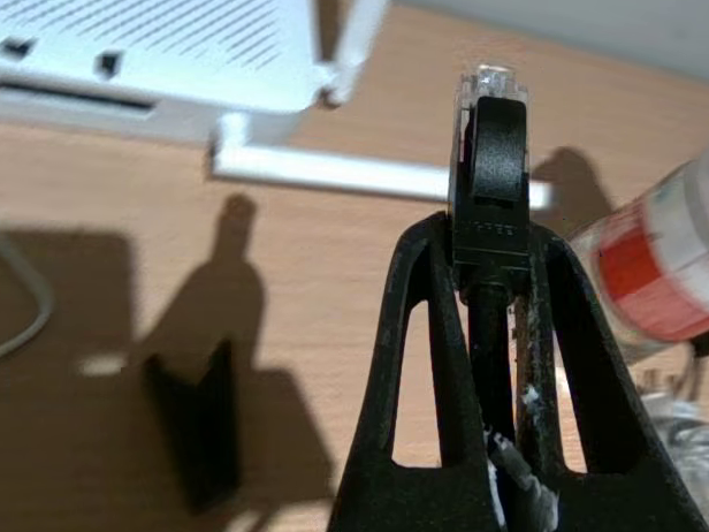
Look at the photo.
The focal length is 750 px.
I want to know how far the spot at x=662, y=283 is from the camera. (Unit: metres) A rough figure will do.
That's 0.29 metres.
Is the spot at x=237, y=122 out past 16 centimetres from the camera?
Yes.
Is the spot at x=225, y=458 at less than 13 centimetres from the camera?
No.
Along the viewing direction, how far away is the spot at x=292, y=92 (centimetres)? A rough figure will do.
Roughly 33 centimetres.
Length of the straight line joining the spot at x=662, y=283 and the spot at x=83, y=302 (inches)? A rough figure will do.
I'd say 9 inches.
